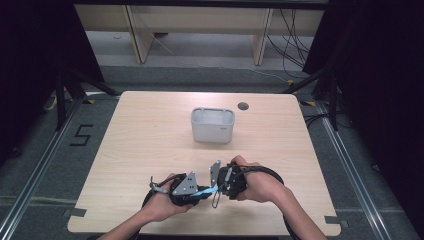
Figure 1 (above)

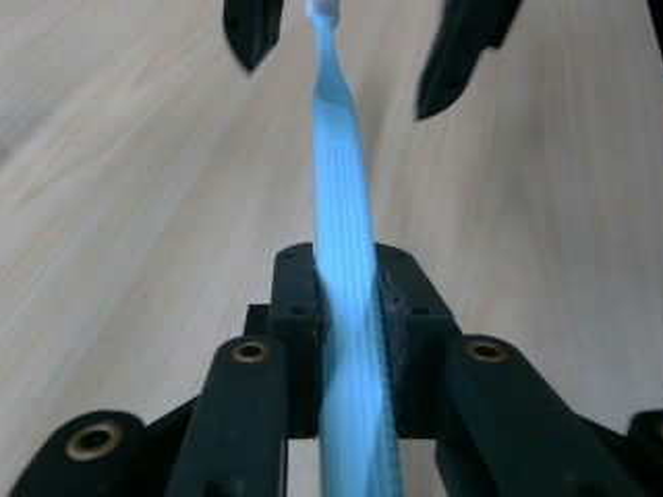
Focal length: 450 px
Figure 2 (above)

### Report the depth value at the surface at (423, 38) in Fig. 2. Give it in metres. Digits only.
0.24

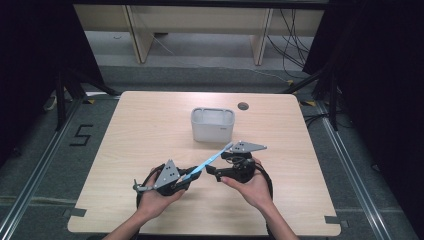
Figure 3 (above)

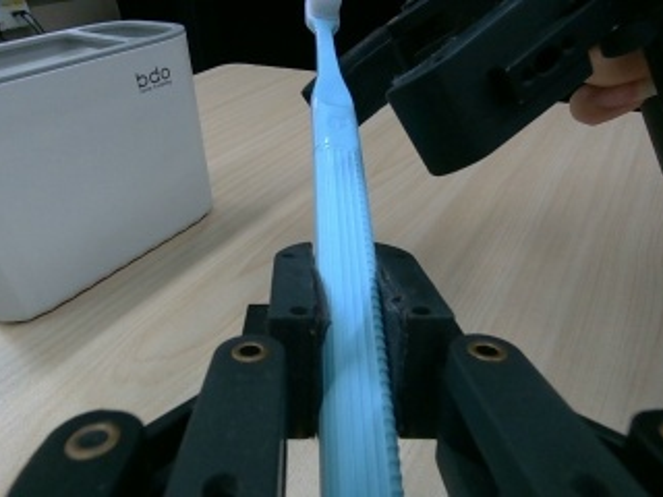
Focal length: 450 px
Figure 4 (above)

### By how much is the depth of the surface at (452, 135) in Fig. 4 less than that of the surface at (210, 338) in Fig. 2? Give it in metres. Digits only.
0.03

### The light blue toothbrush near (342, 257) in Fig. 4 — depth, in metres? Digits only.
0.09

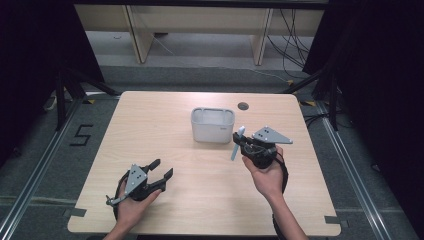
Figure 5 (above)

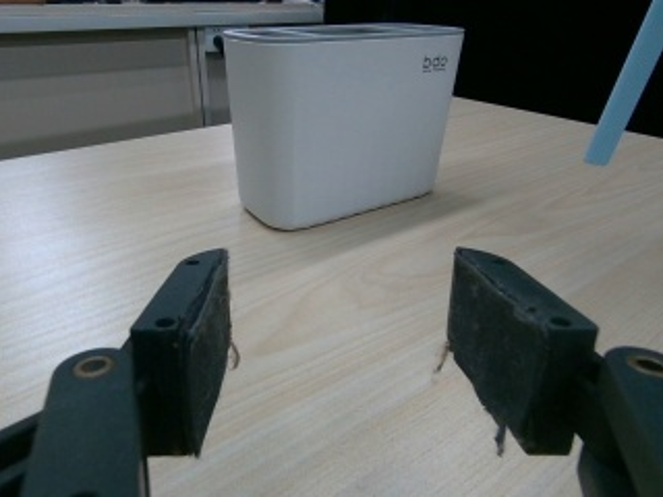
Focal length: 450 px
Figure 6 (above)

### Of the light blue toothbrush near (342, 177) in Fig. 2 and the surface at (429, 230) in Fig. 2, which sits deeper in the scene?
surface at (429, 230) in Fig. 2

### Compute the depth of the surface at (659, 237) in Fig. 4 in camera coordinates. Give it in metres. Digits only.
0.26

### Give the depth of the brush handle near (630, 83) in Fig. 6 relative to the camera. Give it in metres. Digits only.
0.23

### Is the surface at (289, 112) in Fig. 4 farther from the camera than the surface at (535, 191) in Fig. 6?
yes

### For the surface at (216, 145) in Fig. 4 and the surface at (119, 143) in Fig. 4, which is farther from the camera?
surface at (216, 145) in Fig. 4

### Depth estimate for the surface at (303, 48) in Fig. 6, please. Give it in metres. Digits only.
0.23

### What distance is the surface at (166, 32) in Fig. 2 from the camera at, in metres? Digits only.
0.26

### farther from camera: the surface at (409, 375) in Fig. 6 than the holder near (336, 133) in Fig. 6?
no

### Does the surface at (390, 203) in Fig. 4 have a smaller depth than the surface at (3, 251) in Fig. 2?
no

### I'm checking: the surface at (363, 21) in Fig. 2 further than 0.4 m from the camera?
no

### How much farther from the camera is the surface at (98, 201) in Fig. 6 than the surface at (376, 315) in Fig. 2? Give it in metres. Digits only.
0.23

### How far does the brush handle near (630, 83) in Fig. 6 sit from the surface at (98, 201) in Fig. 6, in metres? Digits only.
0.33

